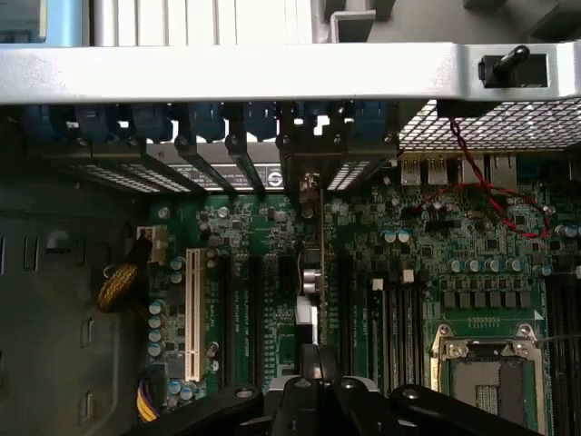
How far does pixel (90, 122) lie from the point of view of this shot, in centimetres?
About 13 cm.
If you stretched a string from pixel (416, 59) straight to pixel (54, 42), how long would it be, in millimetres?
About 247 mm.
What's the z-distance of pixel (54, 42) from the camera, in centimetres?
About 24 cm.
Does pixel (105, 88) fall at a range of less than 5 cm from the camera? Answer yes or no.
No.
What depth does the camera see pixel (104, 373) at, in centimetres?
About 20 cm.
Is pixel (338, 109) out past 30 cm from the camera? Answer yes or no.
No.
